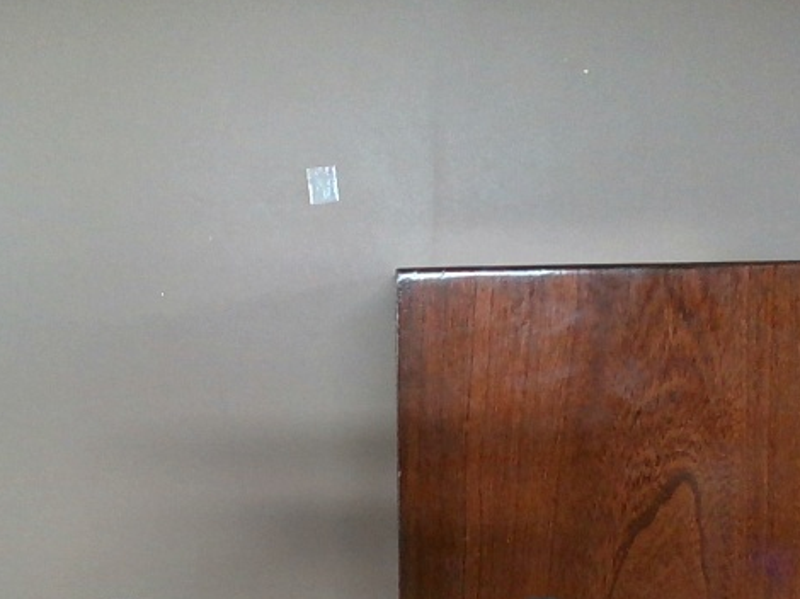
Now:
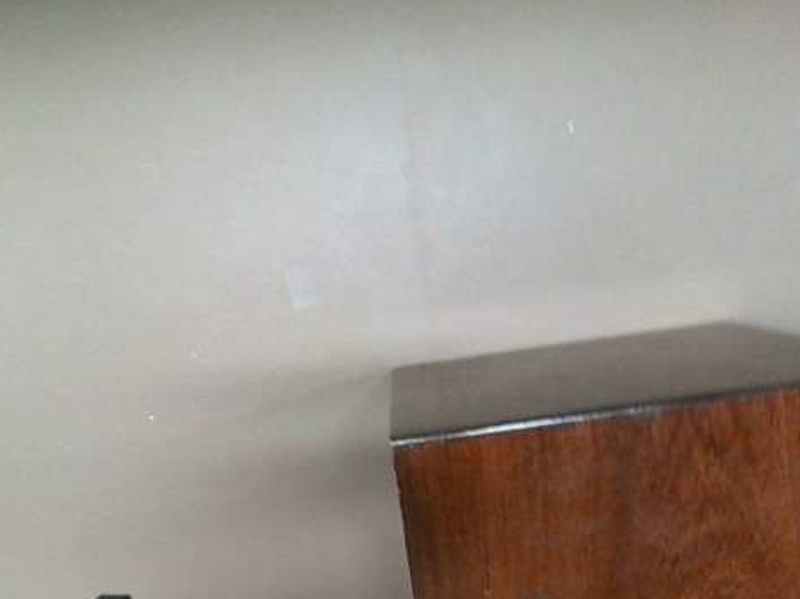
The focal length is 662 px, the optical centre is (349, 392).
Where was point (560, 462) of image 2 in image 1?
[546, 308]
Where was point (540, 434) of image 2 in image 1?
[531, 280]
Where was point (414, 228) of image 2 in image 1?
[432, 144]
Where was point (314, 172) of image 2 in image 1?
[346, 79]
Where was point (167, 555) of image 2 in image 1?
[157, 430]
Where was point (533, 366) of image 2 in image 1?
hidden
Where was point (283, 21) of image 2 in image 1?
out of view
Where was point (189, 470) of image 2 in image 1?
[190, 349]
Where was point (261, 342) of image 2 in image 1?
[275, 234]
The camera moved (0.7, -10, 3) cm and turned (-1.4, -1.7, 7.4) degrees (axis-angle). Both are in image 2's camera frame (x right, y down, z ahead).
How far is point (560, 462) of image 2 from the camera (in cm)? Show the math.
In image 1: (546, 308)
Lens distortion: small
With the camera's turn undone = (546, 308) rotated by (1.4, 1.7, -7.4) degrees = (555, 264)
Parallax in y = 264 - 462 = -198 px
Pixels from centre = 264 - 392 = -128 px
Depth = (focal length * move down - pixels from centre * move ahead) / parallax = (662 * (-10) - (-128) * 3) / (-198) = (-6620 - (-384)) / (-198) = -6236 / (-198) = 31.5 cm
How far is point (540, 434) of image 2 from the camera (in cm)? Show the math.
In image 1: (531, 280)
Lens distortion: small
With the camera's turn undone = (531, 280) rotated by (1.4, 1.7, -7.4) degrees = (536, 238)
Parallax in y = 238 - 434 = -196 px
Pixels from centre = 238 - 392 = -154 px
Depth = (focal length * move down - pixels from centre * move ahead) / parallax = (662 * (-10) - (-154) * 3) / (-196) = (-6620 - (-462)) / (-196) = -6158 / (-196) = 31.4 cm
